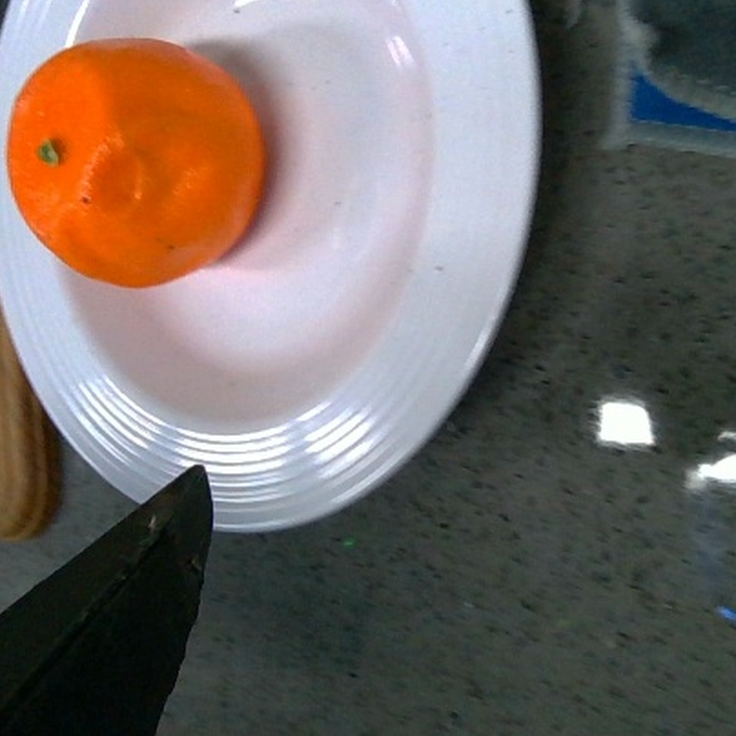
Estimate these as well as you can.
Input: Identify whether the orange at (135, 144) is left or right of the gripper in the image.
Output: Left
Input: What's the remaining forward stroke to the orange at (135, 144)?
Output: 11.8 centimetres
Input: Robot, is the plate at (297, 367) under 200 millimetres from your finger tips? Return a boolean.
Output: True
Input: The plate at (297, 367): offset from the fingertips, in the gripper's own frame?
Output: Left 5.0 centimetres; down 5.4 centimetres; forward 11.1 centimetres
